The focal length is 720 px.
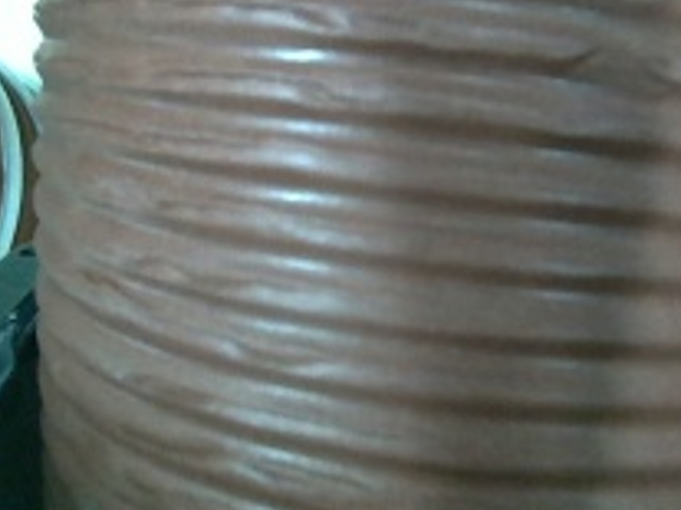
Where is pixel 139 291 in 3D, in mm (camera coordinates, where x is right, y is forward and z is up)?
(-14, 49, -2)

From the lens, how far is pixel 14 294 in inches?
2.91

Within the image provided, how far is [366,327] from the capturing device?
4.3 centimetres

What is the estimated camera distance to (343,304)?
0.04m

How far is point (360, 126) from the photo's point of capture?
0.137 feet

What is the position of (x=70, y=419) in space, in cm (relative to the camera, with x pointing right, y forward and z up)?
(-2.2, 5.8, -1.3)

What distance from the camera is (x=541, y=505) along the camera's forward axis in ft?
0.15

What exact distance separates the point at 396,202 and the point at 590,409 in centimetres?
1.8

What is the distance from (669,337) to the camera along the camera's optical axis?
0.05 m

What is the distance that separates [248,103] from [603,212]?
0.89 inches

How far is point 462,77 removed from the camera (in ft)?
0.14

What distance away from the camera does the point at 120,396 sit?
5.1cm

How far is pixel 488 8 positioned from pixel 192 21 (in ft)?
0.06

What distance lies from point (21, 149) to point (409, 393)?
0.13 m

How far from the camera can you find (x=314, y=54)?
1.65 inches

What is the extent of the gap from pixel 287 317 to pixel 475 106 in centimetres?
1.7

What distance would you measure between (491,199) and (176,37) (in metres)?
0.02

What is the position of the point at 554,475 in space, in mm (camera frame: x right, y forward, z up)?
(13, 45, -13)
